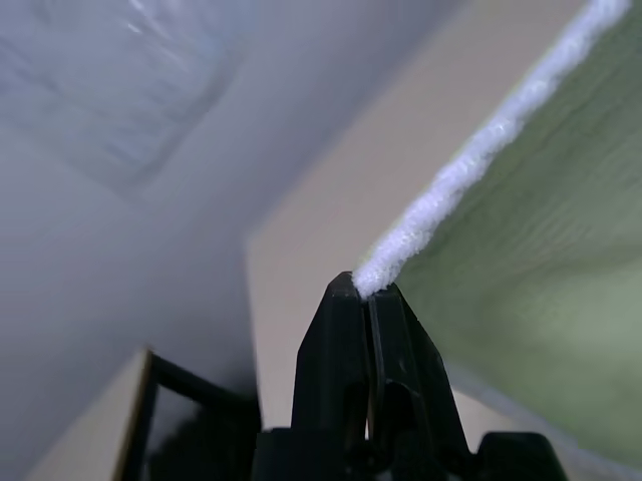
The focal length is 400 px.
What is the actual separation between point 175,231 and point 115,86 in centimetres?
47.9

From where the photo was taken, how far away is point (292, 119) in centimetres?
122.7

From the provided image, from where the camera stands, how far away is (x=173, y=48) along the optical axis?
108.2cm

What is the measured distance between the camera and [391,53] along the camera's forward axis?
117.5 centimetres

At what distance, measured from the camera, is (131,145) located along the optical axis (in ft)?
3.903

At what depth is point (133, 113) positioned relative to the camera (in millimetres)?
1148

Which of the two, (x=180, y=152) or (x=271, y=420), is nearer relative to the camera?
(x=271, y=420)

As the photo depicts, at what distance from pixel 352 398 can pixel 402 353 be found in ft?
0.045

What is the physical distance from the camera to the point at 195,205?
131.4 centimetres

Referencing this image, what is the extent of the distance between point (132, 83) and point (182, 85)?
0.135 meters

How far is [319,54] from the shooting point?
1145mm

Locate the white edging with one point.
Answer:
(471, 165)

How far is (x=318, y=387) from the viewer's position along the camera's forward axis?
0.236 feet

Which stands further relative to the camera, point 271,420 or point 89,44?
point 89,44

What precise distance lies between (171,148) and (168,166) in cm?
6.0

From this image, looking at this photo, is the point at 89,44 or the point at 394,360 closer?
the point at 394,360

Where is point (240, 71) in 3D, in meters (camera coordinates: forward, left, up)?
(1.136, 0.234, 0.500)

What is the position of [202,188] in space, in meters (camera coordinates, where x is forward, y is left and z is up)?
(1.289, 0.389, 0.181)
